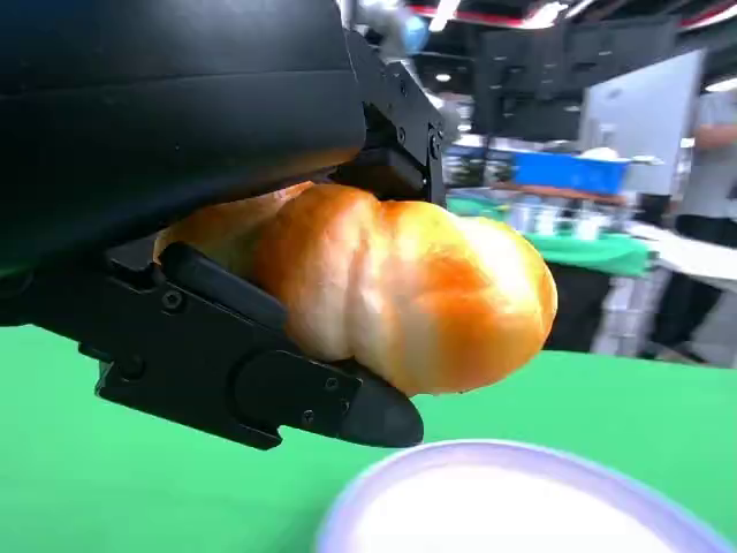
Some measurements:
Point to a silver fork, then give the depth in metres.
No silver fork in this image.

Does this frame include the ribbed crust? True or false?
True.

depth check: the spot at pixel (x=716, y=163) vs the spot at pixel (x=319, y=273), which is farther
spot at pixel (x=716, y=163)

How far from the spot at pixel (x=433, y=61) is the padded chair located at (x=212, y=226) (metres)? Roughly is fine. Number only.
No padded chair in this image.

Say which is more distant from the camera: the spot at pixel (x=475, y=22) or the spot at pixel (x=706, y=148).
spot at pixel (x=475, y=22)

